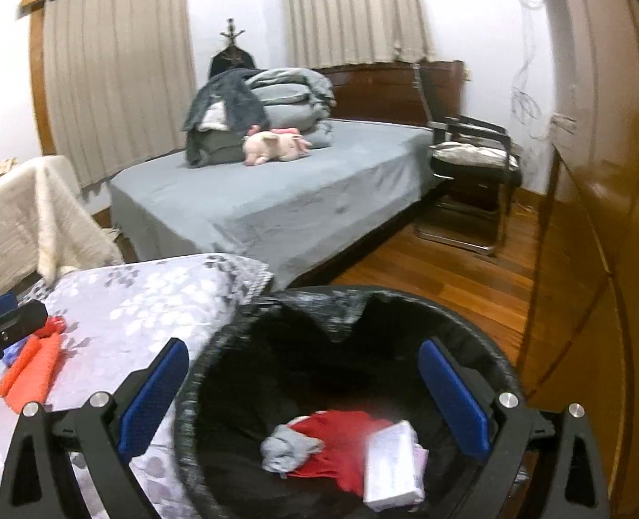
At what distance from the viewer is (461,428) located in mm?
70

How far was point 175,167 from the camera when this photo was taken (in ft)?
4.91

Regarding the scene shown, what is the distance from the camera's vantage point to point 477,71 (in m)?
1.53

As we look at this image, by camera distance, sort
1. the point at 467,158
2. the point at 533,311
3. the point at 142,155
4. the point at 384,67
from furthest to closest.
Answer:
the point at 142,155, the point at 384,67, the point at 467,158, the point at 533,311

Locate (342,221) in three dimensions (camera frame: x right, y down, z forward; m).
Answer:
(0.090, -0.148, 1.098)

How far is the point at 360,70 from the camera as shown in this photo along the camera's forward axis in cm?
208.5

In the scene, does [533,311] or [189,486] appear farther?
[533,311]

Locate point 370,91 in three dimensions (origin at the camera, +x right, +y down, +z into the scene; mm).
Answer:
(459, -1460, 2135)

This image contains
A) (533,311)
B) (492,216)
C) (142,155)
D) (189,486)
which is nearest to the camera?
(189,486)

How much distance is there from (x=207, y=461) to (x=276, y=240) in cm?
74.3

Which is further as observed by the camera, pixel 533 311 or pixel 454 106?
pixel 454 106

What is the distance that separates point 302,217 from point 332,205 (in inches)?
5.99

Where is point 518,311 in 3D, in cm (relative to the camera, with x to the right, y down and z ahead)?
(82.3, 20.9, 94.6)

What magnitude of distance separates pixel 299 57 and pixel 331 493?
124.02 inches

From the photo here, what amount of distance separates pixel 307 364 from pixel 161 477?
22.3cm

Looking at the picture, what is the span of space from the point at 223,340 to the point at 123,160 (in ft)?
8.47

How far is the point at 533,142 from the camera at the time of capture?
4.884 feet

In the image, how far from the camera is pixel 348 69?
2146 mm

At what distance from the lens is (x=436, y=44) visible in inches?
62.97

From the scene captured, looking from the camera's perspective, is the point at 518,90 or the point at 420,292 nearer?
the point at 420,292

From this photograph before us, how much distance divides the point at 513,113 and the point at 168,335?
231.4cm

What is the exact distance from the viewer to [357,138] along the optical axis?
5.122 feet

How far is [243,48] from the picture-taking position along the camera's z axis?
2.36m
